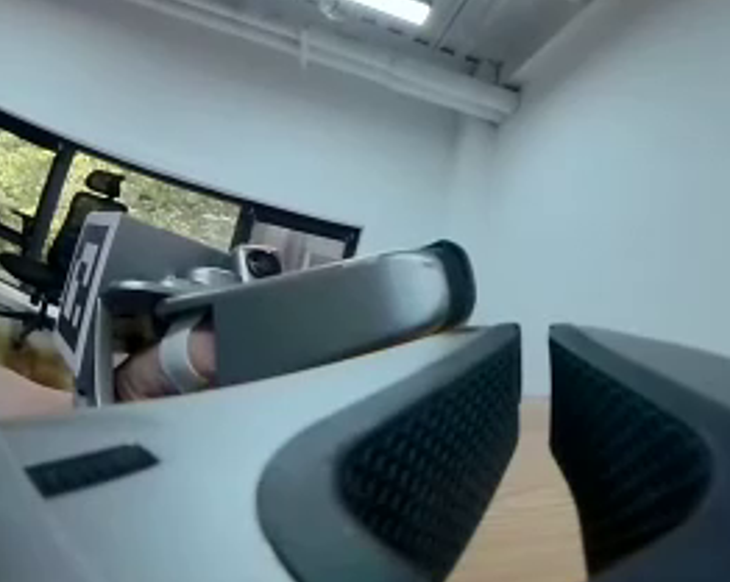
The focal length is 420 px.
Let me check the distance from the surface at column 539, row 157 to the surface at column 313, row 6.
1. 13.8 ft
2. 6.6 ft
2
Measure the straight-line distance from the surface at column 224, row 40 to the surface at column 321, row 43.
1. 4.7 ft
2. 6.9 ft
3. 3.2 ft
3
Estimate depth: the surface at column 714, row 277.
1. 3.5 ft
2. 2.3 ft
1
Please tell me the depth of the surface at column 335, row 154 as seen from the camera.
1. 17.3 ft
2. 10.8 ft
2
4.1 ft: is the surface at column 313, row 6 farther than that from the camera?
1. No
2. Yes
2
